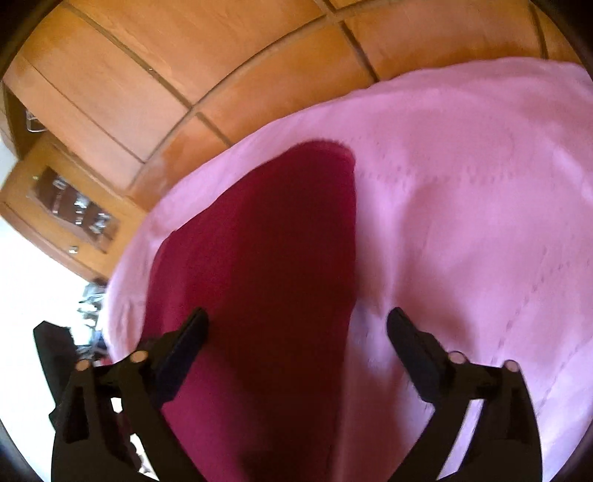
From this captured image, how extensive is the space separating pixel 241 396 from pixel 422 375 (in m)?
0.089

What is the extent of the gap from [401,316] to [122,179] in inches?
38.91

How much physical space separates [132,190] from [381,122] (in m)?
0.954

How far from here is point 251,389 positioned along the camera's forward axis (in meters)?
0.101

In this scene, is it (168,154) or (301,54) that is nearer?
(301,54)

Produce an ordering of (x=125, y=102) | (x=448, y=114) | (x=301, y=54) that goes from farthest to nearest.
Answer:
1. (x=125, y=102)
2. (x=301, y=54)
3. (x=448, y=114)

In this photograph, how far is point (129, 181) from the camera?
696 mm

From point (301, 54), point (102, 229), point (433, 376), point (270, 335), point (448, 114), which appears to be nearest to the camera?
point (433, 376)

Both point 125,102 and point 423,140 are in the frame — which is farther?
point 125,102

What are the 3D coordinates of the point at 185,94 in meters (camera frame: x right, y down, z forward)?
(-0.223, -0.306, 0.346)

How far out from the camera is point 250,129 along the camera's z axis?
0.419 meters

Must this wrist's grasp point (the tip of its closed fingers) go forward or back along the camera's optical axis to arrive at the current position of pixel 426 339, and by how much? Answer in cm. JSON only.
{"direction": "back", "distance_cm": 5.4}

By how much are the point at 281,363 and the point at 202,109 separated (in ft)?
1.563

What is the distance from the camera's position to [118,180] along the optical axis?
0.698m

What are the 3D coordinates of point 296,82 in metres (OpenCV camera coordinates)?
(0.001, -0.268, 0.304)

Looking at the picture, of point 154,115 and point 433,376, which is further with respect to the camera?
point 154,115

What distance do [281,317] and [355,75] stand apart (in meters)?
0.349

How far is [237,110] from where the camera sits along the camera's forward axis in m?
0.378

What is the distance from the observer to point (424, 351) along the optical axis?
7.0 centimetres

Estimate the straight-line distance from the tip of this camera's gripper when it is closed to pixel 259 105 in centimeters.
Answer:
38.3

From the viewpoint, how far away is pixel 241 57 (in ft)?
0.880

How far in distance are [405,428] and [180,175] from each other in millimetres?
733

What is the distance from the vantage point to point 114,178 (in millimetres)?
696

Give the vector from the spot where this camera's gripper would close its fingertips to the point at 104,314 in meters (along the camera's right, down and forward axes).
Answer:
(-0.516, 0.146, 0.305)

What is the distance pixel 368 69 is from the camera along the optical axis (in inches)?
9.97

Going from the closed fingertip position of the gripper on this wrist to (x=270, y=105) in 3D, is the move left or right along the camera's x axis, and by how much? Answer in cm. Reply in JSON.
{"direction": "left", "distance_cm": 4.7}

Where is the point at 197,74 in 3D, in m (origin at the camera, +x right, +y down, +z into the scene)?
(-0.181, -0.315, 0.302)
